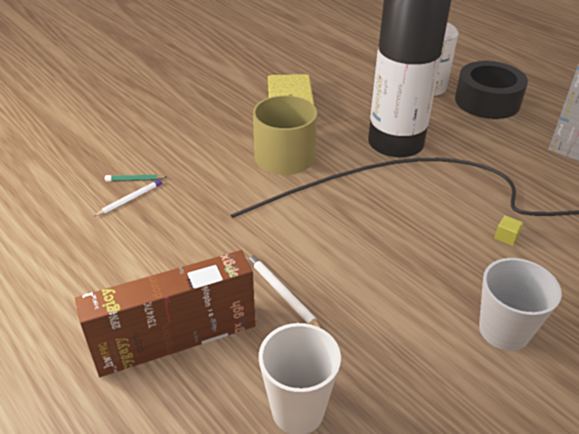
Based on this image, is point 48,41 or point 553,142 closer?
point 553,142

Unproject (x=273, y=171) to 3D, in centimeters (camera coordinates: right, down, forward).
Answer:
(-2.3, -6.7, 90.0)

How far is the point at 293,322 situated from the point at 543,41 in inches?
34.16

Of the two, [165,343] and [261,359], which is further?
[165,343]

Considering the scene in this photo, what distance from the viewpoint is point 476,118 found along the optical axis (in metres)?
1.015

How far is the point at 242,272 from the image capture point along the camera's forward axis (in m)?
0.630

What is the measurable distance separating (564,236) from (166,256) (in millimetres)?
517

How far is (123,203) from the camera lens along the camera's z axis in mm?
846

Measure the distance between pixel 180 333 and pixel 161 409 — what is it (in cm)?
7.8

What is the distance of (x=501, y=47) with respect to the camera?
1206 mm

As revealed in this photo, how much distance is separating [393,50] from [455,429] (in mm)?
489

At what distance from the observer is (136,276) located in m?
0.749

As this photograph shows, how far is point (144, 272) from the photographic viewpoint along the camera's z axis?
0.754 meters

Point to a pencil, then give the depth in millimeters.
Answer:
(129,197), 849 millimeters

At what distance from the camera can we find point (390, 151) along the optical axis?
0.929 m

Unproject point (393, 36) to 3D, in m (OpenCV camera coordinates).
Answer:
(0.137, -0.240, 0.817)

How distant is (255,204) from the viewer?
0.841 metres

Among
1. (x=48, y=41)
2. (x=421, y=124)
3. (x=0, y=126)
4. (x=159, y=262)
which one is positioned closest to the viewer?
(x=159, y=262)
